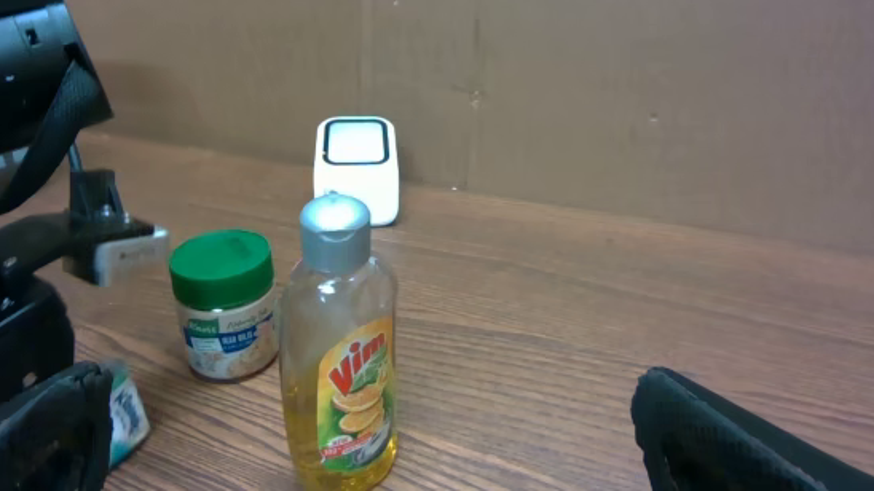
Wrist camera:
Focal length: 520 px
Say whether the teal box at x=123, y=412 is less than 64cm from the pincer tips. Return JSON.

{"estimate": true}

